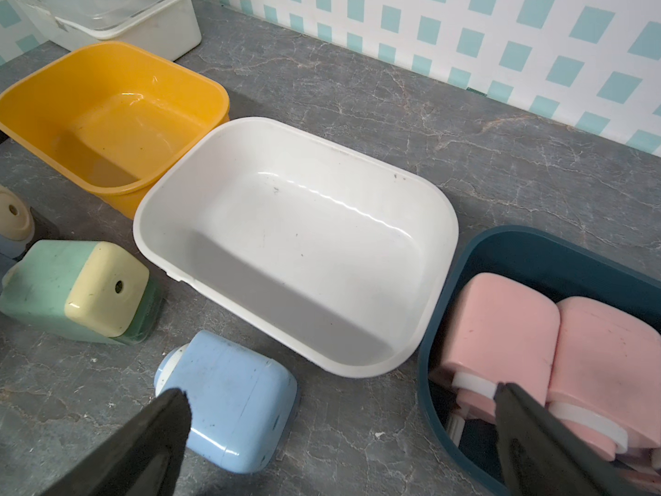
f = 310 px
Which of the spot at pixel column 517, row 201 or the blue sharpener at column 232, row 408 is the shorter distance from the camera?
The blue sharpener at column 232, row 408.
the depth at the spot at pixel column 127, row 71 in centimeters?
Approx. 41.1 centimetres.
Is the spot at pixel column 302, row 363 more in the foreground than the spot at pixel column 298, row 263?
Yes.
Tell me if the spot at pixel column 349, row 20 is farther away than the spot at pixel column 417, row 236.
Yes.
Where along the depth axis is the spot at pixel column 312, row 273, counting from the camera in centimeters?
Approx. 29.2 centimetres.
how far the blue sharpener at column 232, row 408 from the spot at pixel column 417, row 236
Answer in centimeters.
Approx. 20.8 centimetres.
